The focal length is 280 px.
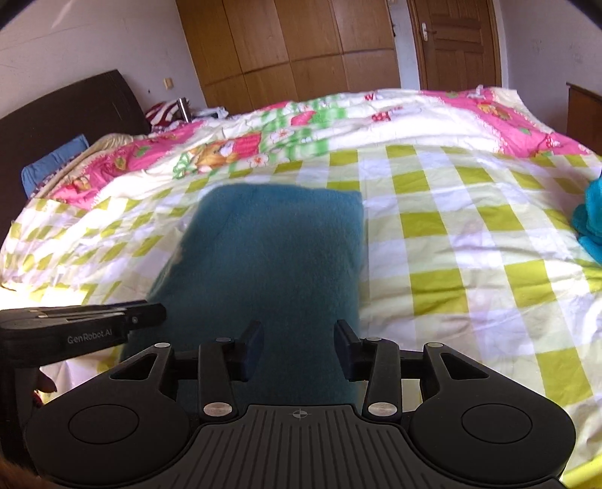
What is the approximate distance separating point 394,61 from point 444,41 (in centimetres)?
79.3

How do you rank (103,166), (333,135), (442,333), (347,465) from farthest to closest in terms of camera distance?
(103,166) > (333,135) > (442,333) > (347,465)

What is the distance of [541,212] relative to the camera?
0.279 meters

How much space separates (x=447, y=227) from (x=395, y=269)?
0.096 m

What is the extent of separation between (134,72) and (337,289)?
6.544ft

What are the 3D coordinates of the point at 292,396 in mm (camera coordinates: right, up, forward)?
(-6, -82, 157)

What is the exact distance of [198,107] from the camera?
6.696ft

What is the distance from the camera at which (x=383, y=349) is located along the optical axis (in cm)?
8.8

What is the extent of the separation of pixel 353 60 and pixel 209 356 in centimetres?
228.3

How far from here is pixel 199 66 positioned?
6.184 feet

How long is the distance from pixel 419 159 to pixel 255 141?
1.318ft

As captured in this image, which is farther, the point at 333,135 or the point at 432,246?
the point at 333,135

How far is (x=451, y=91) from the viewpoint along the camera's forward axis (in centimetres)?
207.7

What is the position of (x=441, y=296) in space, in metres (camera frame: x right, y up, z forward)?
(0.133, -0.035, 0.243)

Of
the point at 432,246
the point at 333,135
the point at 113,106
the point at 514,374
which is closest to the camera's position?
the point at 514,374

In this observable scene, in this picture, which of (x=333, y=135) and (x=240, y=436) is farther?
(x=333, y=135)

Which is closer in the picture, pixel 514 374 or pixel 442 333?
pixel 514 374

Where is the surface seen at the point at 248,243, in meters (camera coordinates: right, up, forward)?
(-0.051, 0.016, 0.261)

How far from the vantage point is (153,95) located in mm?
1507

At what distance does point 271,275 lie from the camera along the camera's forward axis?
0.748ft

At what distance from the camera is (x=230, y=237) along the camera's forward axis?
271 mm

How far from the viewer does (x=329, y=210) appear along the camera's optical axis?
29.5 centimetres

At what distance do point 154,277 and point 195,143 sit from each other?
71.5cm
